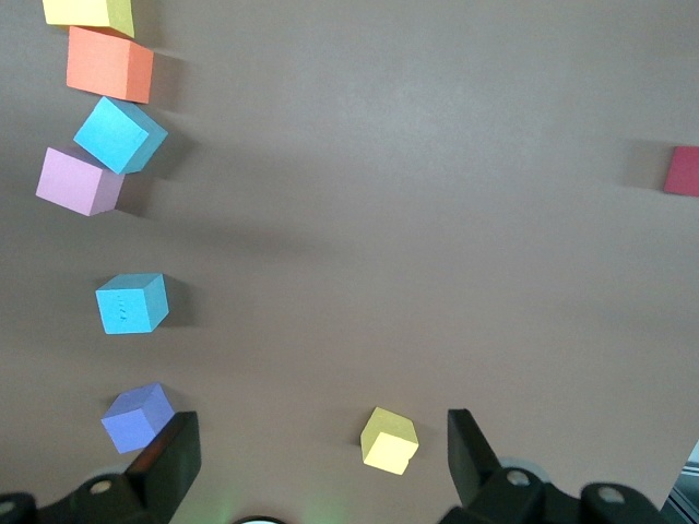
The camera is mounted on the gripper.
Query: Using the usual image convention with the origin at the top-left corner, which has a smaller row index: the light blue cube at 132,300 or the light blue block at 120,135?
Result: The light blue block
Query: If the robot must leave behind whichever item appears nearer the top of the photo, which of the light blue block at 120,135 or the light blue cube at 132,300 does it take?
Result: The light blue cube
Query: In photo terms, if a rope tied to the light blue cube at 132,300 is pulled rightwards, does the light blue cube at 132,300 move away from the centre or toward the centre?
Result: Toward the centre
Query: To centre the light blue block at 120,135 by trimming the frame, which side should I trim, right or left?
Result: Right
